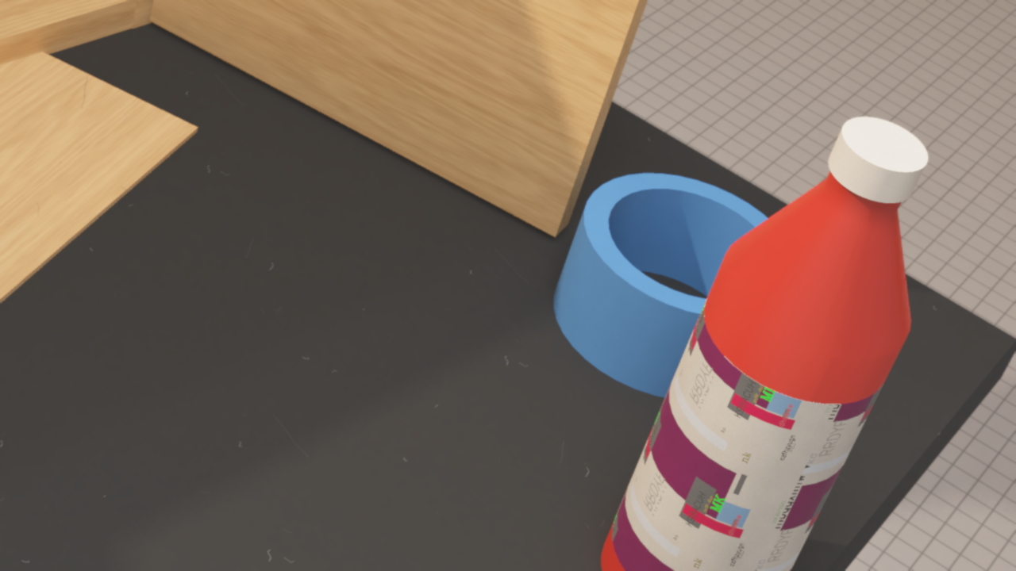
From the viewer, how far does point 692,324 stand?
35.18 inches

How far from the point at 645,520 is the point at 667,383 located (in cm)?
13.1

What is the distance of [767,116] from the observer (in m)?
2.913

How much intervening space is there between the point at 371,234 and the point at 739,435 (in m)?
0.261

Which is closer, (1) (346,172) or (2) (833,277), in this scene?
(2) (833,277)

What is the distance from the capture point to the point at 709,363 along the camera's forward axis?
0.747 meters

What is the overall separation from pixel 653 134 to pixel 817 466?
0.354m

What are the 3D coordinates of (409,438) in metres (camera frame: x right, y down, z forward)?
(-0.039, 0.061, 0.856)

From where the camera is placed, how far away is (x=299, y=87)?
3.313ft

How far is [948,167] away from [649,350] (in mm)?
2110

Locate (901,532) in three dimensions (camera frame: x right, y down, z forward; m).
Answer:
(0.426, 0.268, 2.316)

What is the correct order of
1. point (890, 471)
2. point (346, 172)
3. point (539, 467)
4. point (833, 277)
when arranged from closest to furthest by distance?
point (833, 277), point (539, 467), point (890, 471), point (346, 172)

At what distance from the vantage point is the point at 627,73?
9.527ft

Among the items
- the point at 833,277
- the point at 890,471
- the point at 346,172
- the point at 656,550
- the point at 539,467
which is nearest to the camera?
the point at 833,277

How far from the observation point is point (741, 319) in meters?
0.729

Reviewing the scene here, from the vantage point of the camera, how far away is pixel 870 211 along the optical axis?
0.708 metres

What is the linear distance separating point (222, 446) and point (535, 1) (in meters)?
0.245

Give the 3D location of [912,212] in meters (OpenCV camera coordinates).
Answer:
(0.533, -0.097, 2.823)

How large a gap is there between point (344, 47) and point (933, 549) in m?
1.478

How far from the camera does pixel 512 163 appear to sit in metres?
0.975

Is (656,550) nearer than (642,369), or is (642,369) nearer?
(656,550)

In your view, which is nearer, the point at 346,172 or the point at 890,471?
the point at 890,471

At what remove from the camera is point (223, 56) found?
1022 mm
